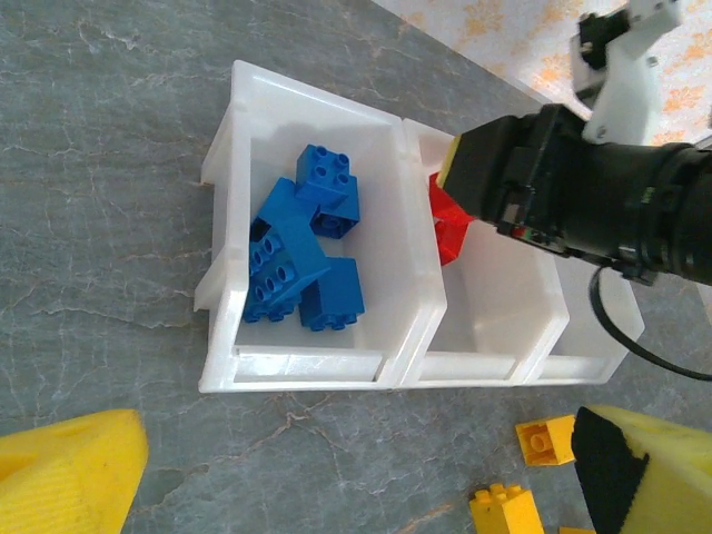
What's the straight-line gap from fingertip to the blue brick near (332, 303) (meters)? Just the number.
0.183
Gripper-frame vertical error to the cube-shaped lego near (323, 169) (meters)? Just the number. Positive means down.
-0.006
Find the left/right offset of the yellow lego near (503, 511) relative to the tips of the gripper. (in meters) Just the number. Count left as positive.
-0.098
distance left right from fingers to the cube-shaped lego near (323, 169) (meters)? Just the number. Positive means left.
+0.022
Vertically, in the gripper's view, how far is the yellow lego near (503, 511) from the jaws' center line (meters)? Just the number. Positive means down.
+0.199
How far would the fingers have to move in a straight line to touch the red block near (446, 210) (meters)? Just the number.
0.282
